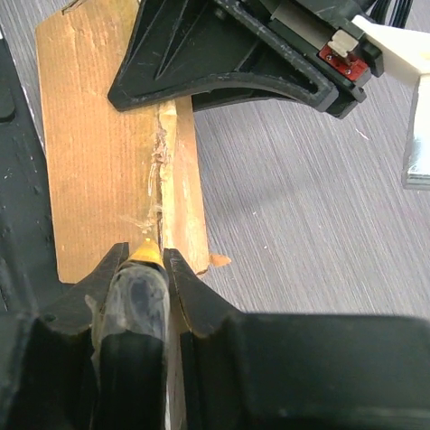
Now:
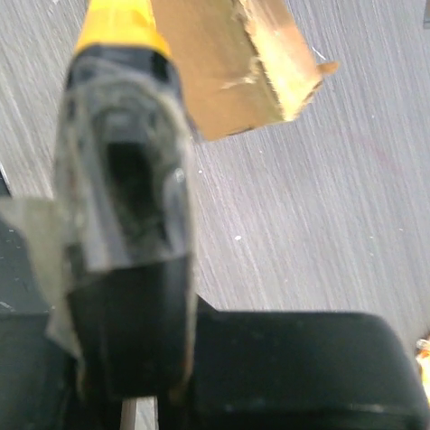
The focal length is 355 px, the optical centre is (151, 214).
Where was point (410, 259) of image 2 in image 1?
out of view
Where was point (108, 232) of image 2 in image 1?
moved
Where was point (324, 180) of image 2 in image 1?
[384, 253]
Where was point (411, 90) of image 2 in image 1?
out of view
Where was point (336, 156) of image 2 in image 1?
[391, 229]
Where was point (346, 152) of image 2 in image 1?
[400, 225]
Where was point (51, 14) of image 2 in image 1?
hidden
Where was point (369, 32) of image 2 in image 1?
[404, 113]
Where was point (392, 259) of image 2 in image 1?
out of view
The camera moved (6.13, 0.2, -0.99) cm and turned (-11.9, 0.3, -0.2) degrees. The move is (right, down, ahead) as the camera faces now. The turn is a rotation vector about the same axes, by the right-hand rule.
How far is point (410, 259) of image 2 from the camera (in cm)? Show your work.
Same point in image 1: out of view, so can't triangulate
Depth ≈ 47.7 cm
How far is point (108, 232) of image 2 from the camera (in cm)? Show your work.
Same point in image 1: it moved, so can't triangulate
Depth ≈ 5.2 cm
